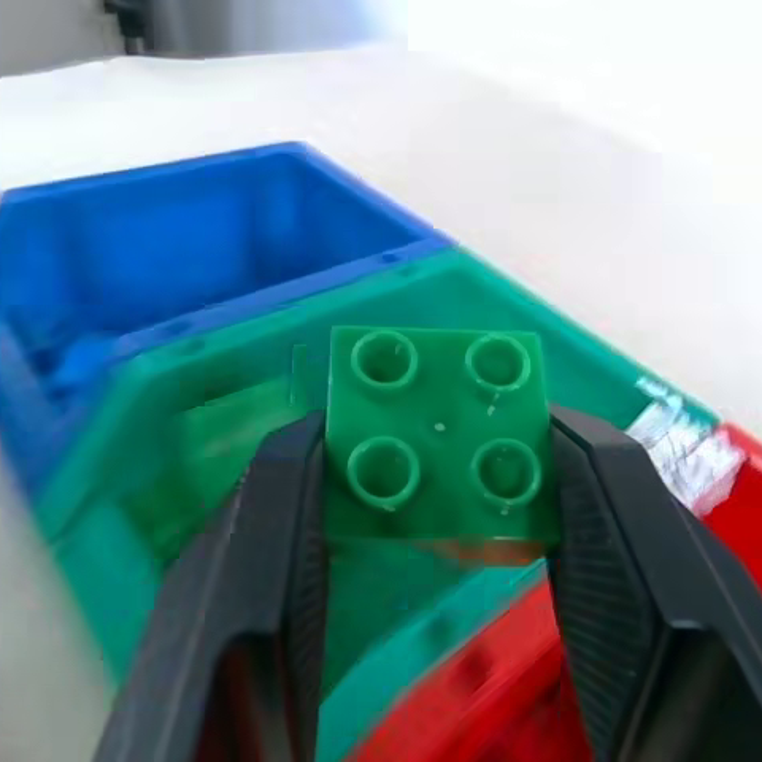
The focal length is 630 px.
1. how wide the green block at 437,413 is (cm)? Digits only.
3
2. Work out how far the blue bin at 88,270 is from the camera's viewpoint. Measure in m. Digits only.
0.28
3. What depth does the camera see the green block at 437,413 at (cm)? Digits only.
9
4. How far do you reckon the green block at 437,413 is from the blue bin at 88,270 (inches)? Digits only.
10
